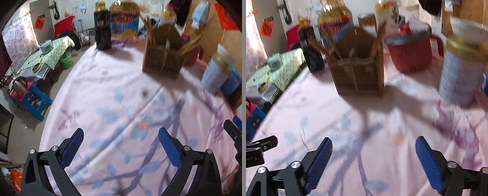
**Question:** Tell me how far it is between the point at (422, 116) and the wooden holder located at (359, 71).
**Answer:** 199 mm.

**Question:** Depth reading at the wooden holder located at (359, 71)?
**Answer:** 334 mm.

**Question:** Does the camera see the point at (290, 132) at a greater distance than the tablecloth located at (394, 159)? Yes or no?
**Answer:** Yes.

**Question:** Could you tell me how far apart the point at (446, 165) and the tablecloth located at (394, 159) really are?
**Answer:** 184 mm.

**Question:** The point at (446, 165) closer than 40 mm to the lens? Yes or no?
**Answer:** No.

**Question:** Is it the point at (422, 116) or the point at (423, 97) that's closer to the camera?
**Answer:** The point at (422, 116).

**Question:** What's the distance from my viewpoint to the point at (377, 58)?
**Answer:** 298 mm.

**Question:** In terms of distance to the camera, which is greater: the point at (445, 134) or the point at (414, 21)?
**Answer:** The point at (414, 21).

